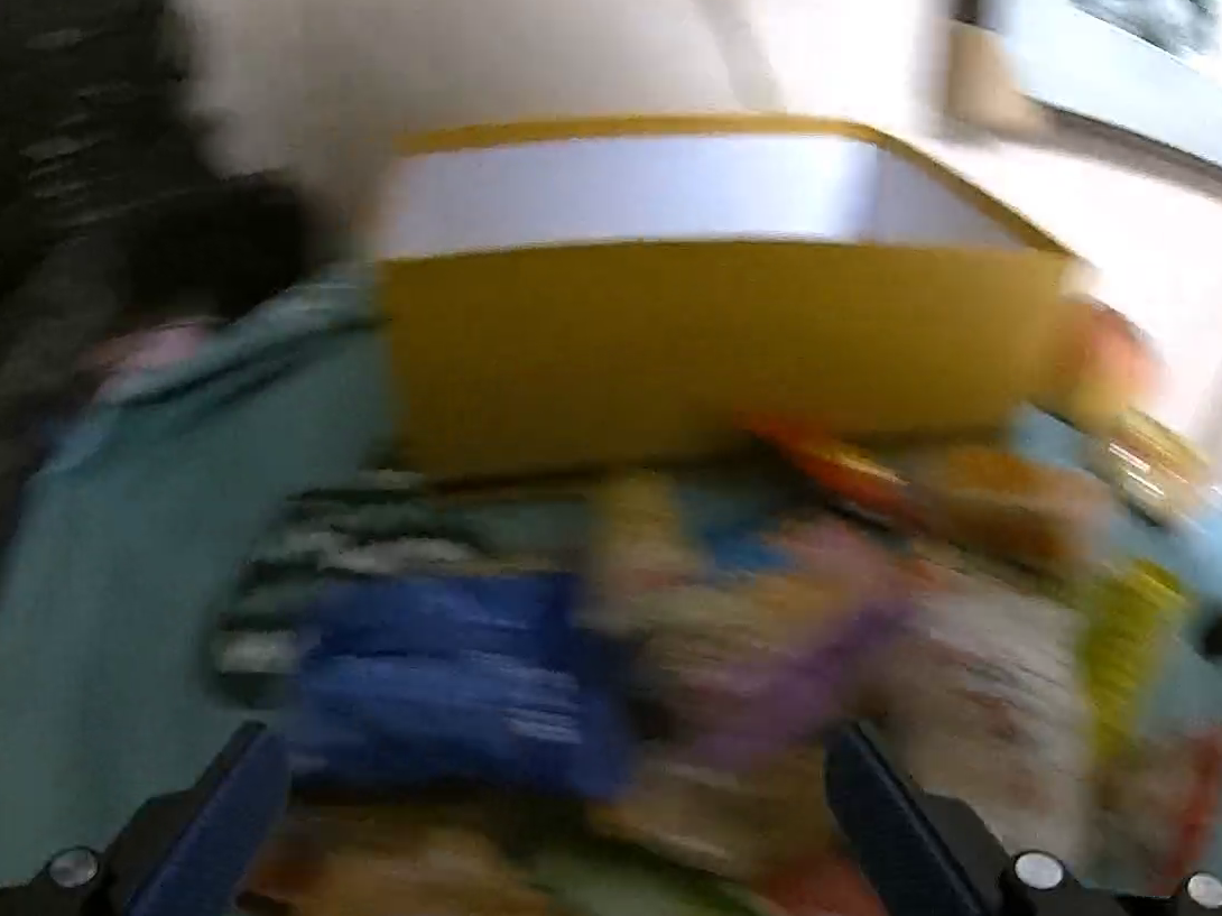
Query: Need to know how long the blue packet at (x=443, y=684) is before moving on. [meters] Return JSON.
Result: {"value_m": 0.096}
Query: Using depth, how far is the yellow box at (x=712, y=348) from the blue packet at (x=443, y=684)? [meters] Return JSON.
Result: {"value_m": 0.169}
